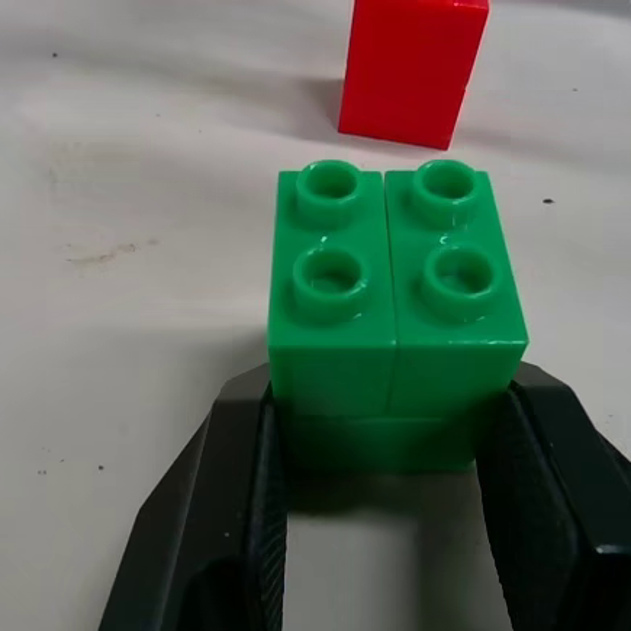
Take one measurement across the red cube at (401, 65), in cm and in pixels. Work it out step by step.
Physical size ~ 3.1 cm
Edges: (347, 59), (470, 74)
Size in the image = sqrt((470 - 347)**2 + (74 - 59)**2) = 124 px
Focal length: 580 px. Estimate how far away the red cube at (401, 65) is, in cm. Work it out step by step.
Distance = focal length * physical size / size in the image = 580 * 3.1 / 124 = 14.5 cm
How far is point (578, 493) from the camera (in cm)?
6.4
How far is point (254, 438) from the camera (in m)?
0.074
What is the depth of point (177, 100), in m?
0.161
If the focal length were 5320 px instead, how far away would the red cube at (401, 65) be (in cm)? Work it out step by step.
Distance = focal length * physical size / size in the image = 5320 * 3.1 / 124 = 133.0 cm
